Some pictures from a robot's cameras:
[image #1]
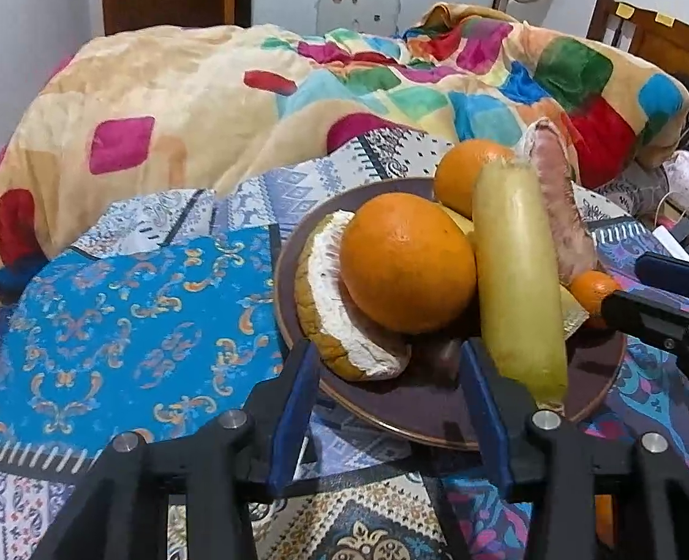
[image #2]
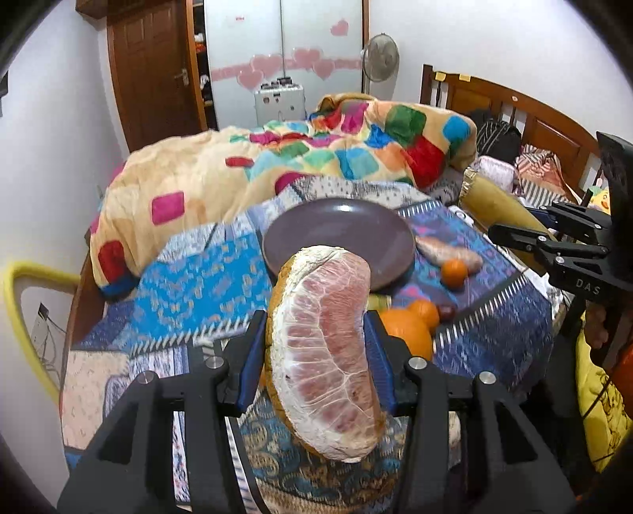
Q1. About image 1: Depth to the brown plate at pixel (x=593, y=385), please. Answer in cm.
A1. ~14.0 cm.

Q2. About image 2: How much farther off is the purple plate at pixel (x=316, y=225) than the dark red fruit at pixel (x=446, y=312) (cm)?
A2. ~12.6 cm.

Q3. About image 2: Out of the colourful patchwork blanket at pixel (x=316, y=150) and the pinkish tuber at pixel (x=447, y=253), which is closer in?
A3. The pinkish tuber.

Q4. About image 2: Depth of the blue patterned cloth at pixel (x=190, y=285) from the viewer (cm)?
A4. ~28.2 cm.

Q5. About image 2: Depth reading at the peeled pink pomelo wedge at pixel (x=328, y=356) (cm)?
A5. ~9.8 cm.

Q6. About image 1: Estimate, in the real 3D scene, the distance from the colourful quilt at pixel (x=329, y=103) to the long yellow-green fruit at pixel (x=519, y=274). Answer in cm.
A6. ~33.4 cm.

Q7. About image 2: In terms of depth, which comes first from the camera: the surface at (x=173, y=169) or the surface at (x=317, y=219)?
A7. The surface at (x=317, y=219).

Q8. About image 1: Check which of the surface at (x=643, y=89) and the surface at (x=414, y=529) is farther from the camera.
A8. The surface at (x=643, y=89).

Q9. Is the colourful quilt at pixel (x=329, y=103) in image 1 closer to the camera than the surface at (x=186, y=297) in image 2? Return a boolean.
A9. False

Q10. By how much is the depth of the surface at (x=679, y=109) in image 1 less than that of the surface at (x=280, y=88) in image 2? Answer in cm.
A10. 100.5 cm.

